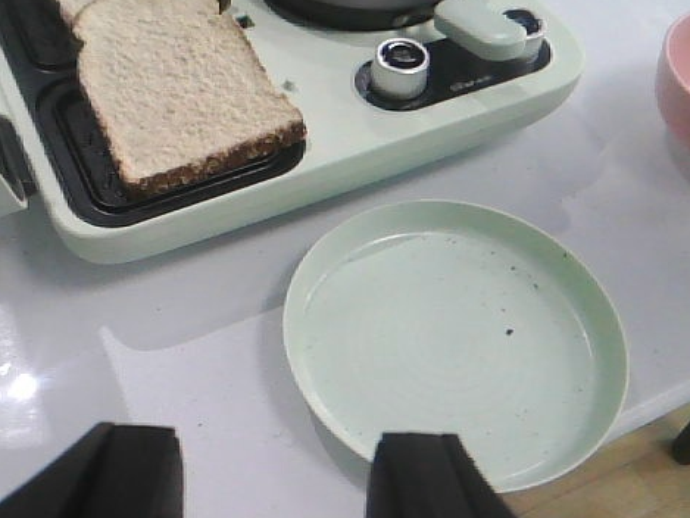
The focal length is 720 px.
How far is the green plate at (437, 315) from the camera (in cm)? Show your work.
Physical size ≈ 18.5 cm
Edges: (286, 300), (625, 380)
Size in the image = √((625 - 286)² + (380 - 300)²) = 348 px
Depth = focal length · physical size / size in the image = 720 · 18.5 / 348 = 38.3 cm
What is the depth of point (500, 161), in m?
0.493
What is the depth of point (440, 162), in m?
0.490
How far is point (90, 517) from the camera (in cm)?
9.1
